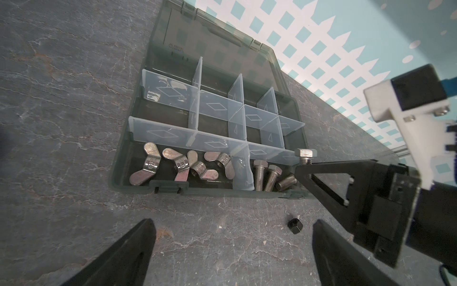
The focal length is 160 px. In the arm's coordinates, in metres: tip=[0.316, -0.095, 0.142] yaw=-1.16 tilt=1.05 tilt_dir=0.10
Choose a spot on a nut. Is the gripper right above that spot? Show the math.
Nut: pixel (295, 225)
Going straight down, the gripper lands at: (178, 232)
Error right in the image ≈ 0.182 m
Error up in the image ≈ 0.009 m
Image right, in the arm's axes = (cos(yaw), sin(yaw)) = (cos(-1.16), sin(-1.16)) = (0.399, -0.917)
Image up, in the arm's axes = (-sin(yaw), cos(yaw)) = (0.917, 0.399)
Move = error right × image right + error up × image up = 0.182 × (0.399, -0.917) + 0.009 × (0.917, 0.399) = (0.081, -0.163) m
New position = tip + move = (0.316, -0.095) + (0.081, -0.163) = (0.397, -0.258) m
Distance to move = √(0.081² + (-0.163)²) = 0.182 m
Lined up (within 0.02 m)? 0.182 ≥ 0.02, so no
